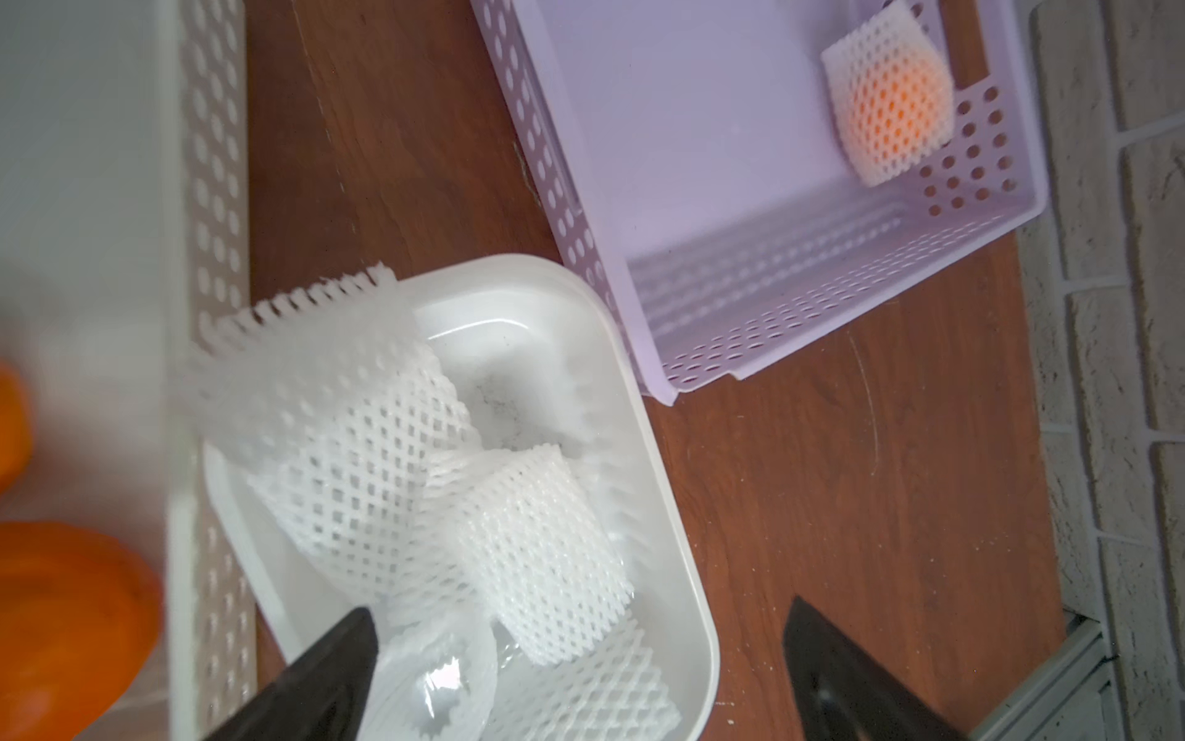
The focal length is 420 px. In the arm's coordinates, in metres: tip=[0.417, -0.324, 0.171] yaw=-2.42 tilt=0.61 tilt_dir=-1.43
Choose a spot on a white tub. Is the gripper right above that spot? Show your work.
White tub: at (668, 512)
Spot straight below the gripper: (512, 518)
Gap right in the image: about 0.076 m
Gap up in the image: about -0.006 m
Image right, in the arm's axes = (cos(yaw), sin(yaw)) = (cos(-2.42), sin(-2.42)) = (-0.751, -0.661)
Image up, in the arm's axes = (-sin(yaw), cos(yaw)) = (0.661, -0.751)
Move = gap right * image right + gap up * image up = 0.076 * (-0.751, -0.661) + (-0.006) * (0.661, -0.751) = (-0.061, -0.046) m
New position = tip + move = (0.417, -0.324) + (-0.061, -0.046) = (0.356, -0.370) m
Length of the move = sqrt((-0.061)^2 + (-0.046)^2) = 0.076 m
Lined up (within 0.02 m)? 0.076 >= 0.02, so no
